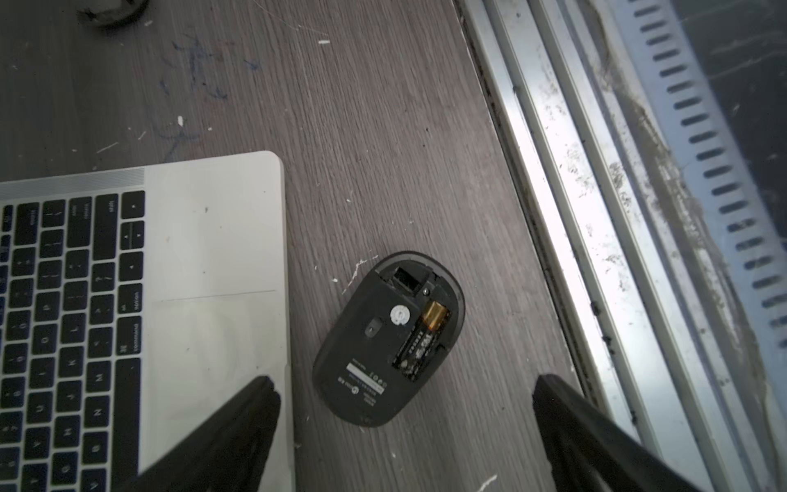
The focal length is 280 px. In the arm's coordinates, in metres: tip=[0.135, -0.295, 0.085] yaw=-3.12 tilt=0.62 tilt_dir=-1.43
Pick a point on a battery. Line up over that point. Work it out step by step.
Battery: at (426, 333)
Going straight down, the gripper lands at: (408, 353)
Offset right in the image ≈ 0.010 m
Offset up in the image ≈ 0.009 m
Image right, in the arm's axes = (cos(yaw), sin(yaw)) = (cos(-3.12), sin(-3.12)) = (-1.000, -0.022)
Image up, in the arm's axes = (-sin(yaw), cos(yaw)) = (0.022, -1.000)
Move = offset right × image right + offset up × image up = 0.010 × (-1.000, -0.022) + 0.009 × (0.022, -1.000) = (-0.010, -0.009) m
Goal = tip + move = (0.135, -0.295) + (-0.010, -0.009) = (0.125, -0.304) m
Length of the move = √((-0.010)² + (-0.009)²) = 0.013 m
Lined up before moving (within 0.02 m)? 0.013 < 0.02, so yes
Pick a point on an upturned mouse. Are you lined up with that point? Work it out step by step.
Upturned mouse: at (385, 340)
Going straight down, the gripper lands at: (408, 353)
Offset right in the image ≈ -0.011 m
Offset up in the image ≈ 0.006 m
Image right, in the arm's axes = (cos(yaw), sin(yaw)) = (cos(-3.12), sin(-3.12)) = (-1.000, -0.022)
Image up, in the arm's axes = (-sin(yaw), cos(yaw)) = (0.022, -1.000)
Move = offset right × image right + offset up × image up = -0.011 × (-1.000, -0.022) + 0.006 × (0.022, -1.000) = (0.011, -0.006) m
Goal = tip + move = (0.135, -0.295) + (0.011, -0.006) = (0.146, -0.301) m
Length of the move = √(0.011² + (-0.006)²) = 0.013 m
Lined up (within 0.02 m)? 0.013 < 0.02, so yes
